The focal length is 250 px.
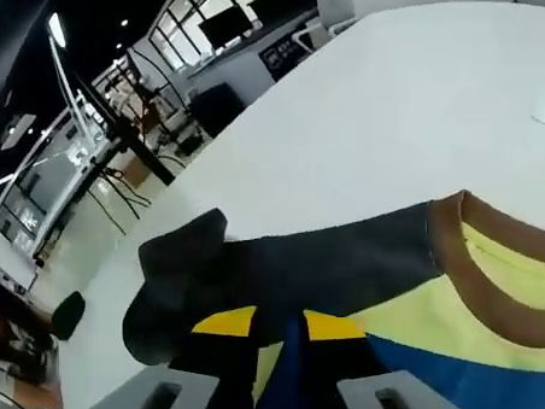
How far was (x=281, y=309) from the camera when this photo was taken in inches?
5.95

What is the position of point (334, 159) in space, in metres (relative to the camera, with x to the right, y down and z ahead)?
(0.057, -0.041, 0.227)

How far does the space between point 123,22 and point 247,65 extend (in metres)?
4.090

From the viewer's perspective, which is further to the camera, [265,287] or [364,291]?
[265,287]

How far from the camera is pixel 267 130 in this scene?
34.7cm

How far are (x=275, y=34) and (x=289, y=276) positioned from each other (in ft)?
6.776

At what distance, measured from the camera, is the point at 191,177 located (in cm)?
38.0

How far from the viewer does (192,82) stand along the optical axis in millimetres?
2447

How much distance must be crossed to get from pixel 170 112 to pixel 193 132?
33.29 inches

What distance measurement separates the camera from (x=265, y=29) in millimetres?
1982

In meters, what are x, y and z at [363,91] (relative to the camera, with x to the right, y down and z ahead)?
(0.115, -0.143, 0.285)

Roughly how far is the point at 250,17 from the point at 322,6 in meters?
2.308

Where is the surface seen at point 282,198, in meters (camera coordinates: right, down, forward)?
(0.009, -0.005, 0.229)

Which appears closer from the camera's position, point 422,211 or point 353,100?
point 422,211

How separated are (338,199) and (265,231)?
65 mm

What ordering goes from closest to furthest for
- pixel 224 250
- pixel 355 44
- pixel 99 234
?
1. pixel 224 250
2. pixel 355 44
3. pixel 99 234

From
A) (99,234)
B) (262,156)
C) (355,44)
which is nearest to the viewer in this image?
(262,156)

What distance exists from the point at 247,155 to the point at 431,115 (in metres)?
0.224

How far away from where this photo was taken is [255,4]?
2.715 m

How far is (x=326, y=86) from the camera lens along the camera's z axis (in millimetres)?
351

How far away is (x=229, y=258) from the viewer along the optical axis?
20.8 centimetres

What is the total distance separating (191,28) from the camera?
13.313ft

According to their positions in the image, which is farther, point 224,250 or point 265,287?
point 224,250
